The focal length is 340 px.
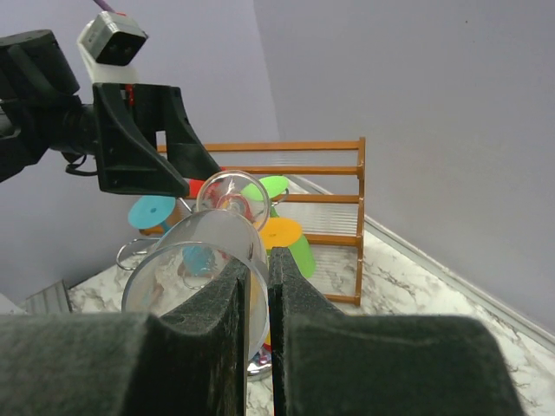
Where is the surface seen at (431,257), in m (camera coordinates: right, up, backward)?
(0.356, -0.113, -0.794)

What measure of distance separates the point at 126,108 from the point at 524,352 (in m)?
0.734

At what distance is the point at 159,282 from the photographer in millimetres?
147

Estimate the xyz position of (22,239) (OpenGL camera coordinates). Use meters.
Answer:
(-0.614, -0.072, -0.806)

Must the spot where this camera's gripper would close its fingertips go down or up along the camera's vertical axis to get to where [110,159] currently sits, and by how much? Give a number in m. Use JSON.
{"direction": "up", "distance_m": 0.065}

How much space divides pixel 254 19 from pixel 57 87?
69.6cm

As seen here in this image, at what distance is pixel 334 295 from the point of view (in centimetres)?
73.3

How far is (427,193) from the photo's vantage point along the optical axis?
2.366ft

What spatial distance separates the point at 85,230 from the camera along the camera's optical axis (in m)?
0.886

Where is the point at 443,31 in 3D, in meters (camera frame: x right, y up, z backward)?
(0.261, 0.282, -0.535)

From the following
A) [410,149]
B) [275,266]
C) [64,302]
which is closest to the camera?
[275,266]

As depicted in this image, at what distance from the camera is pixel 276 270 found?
0.111 meters

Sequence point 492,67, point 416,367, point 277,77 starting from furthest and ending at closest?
point 277,77 > point 492,67 > point 416,367

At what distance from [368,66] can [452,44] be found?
0.182m

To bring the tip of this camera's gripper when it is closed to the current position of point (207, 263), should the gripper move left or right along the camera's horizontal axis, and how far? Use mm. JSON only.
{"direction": "left", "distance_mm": 25}

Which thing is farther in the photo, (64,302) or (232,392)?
(64,302)

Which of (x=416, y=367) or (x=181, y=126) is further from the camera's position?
(x=181, y=126)

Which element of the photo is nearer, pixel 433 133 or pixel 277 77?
pixel 433 133

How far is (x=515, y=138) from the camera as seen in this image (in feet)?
1.713

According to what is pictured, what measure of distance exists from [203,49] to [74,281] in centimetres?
70.9

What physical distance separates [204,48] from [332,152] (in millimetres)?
454

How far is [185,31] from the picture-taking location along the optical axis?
812 millimetres

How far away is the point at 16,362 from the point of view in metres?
0.031

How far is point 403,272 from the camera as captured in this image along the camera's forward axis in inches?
30.42

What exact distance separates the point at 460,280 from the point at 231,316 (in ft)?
2.582

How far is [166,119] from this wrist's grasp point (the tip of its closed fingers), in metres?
0.287

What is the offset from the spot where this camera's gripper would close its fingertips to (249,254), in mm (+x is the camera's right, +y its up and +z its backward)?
(-4, 1, 20)
